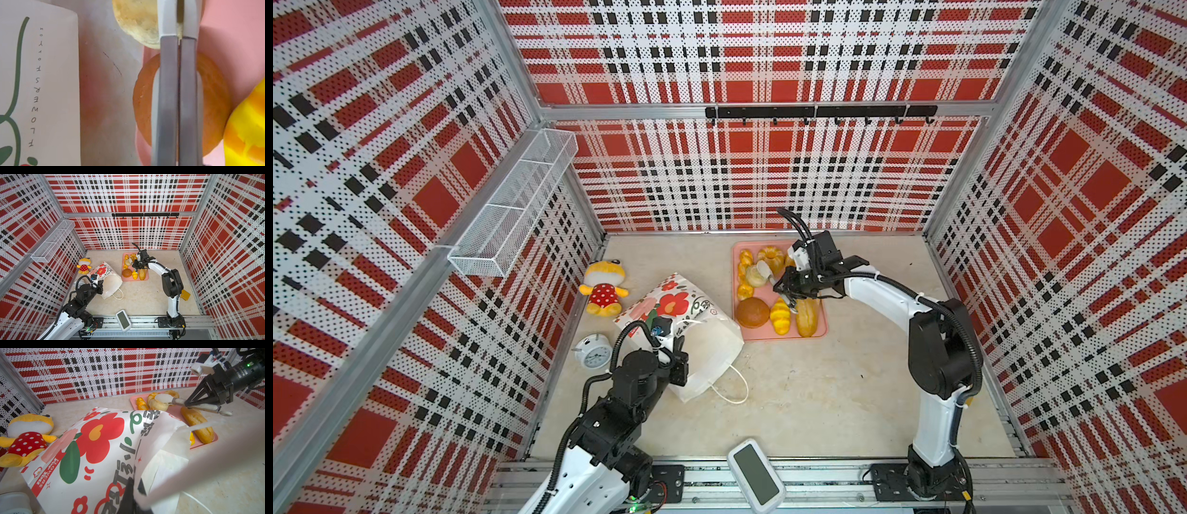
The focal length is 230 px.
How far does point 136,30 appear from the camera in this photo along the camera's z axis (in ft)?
0.47

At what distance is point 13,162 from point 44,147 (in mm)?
25

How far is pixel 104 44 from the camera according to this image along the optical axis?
315mm

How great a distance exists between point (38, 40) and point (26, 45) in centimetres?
1.4

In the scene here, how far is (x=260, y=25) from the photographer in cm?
16.5

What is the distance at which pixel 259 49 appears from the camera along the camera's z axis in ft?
0.55

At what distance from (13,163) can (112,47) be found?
152 mm

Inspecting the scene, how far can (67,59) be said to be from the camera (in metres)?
0.28

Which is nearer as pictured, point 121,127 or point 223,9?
point 223,9

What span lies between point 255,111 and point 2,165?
0.663 ft

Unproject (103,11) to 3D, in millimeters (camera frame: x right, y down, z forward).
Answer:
(-37, -91, 310)

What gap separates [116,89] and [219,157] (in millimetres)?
150

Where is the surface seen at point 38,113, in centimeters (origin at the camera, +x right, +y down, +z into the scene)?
(-8.7, 2.5, 24.5)

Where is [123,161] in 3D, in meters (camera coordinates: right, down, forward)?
(-0.008, 0.091, 0.312)

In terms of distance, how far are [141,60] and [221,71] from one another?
0.333ft

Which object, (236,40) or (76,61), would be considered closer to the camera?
(236,40)

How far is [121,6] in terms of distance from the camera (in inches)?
5.48

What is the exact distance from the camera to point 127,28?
145 mm

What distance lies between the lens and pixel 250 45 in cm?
17.3

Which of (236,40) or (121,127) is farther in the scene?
(121,127)

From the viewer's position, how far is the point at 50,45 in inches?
10.98
